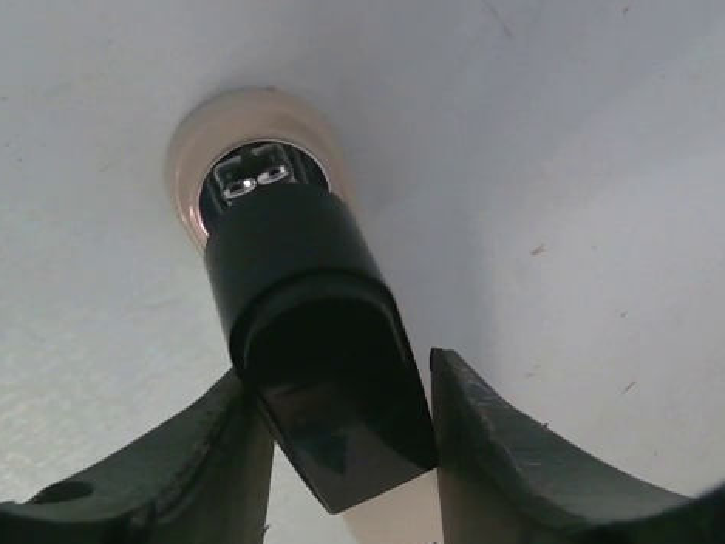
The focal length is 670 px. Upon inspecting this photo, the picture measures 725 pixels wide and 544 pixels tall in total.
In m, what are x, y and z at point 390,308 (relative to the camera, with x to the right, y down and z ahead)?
(0.004, 0.006, 0.106)

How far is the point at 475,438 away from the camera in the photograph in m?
0.093

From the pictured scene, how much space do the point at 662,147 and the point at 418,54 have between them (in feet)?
0.248

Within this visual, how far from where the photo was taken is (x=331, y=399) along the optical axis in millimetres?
111

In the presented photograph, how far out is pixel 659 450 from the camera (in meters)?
0.250

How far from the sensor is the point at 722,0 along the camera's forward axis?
157 mm

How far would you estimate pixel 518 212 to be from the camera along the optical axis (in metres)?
0.172

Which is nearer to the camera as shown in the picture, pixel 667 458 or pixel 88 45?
pixel 88 45

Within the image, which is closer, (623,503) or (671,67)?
(623,503)

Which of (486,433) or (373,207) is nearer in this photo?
(486,433)

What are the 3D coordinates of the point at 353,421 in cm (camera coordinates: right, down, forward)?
(-0.2, 2.6, 11.4)

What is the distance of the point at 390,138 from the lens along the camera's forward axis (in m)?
0.150

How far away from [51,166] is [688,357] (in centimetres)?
20.3

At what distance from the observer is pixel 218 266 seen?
0.112 metres

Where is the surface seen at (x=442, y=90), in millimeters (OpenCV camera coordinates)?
(18, -40, 148)

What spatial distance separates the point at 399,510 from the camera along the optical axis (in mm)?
141

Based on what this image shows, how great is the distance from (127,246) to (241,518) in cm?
7.1

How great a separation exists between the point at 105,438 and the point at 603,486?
5.35 inches

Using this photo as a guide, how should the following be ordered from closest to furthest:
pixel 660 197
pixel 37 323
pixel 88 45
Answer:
1. pixel 88 45
2. pixel 37 323
3. pixel 660 197

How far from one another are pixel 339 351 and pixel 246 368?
1.5cm

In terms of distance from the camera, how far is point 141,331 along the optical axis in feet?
0.516

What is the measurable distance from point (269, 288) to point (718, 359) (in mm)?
192

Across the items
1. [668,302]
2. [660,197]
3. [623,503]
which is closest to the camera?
[623,503]
